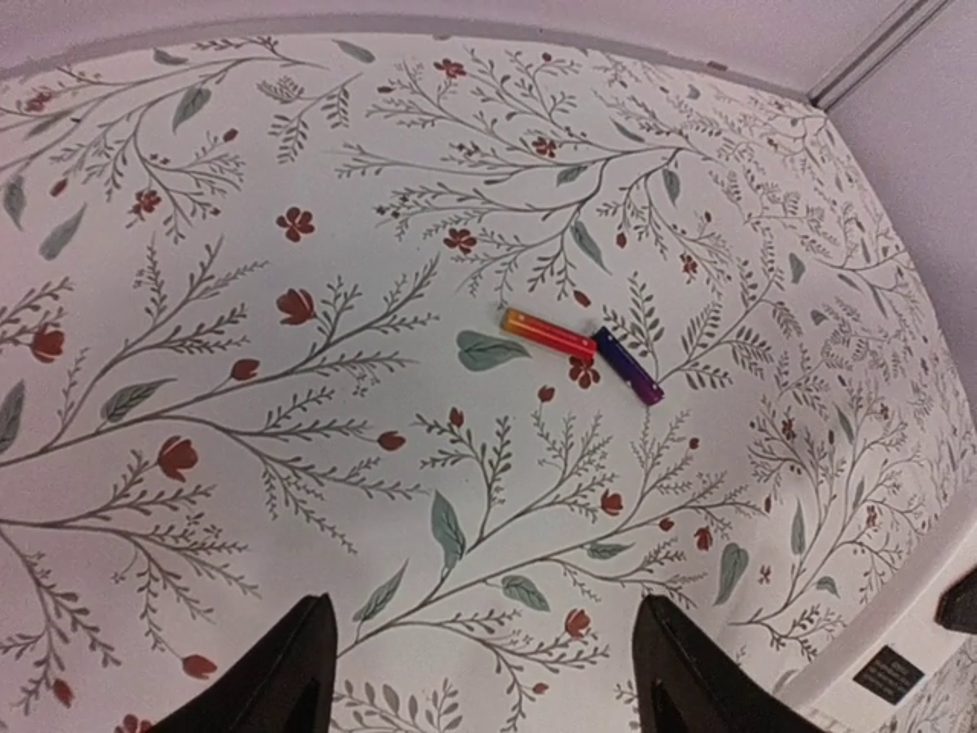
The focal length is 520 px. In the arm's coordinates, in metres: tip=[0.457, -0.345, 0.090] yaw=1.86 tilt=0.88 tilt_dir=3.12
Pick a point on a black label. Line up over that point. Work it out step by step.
Black label: pixel (890, 675)
Going straight down, the gripper lands at: (397, 596)
Offset right in the image ≈ 0.155 m
Offset up in the image ≈ -0.044 m
Image right, in the arm's axes = (cos(yaw), sin(yaw)) = (cos(1.86), sin(1.86)) = (-0.285, 0.958)
Image up, in the arm's axes = (-sin(yaw), cos(yaw)) = (-0.958, -0.285)
Move = offset right * image right + offset up * image up = 0.155 * (-0.285, 0.958) + (-0.044) * (-0.958, -0.285) = (-0.002, 0.161) m
New position = tip + move = (0.457, -0.345) + (-0.002, 0.161) = (0.455, -0.184) m
Distance to move = sqrt((-0.002)^2 + 0.161^2) = 0.161 m
Lined up before the move (within 0.02 m)? 0.161 >= 0.02, so no
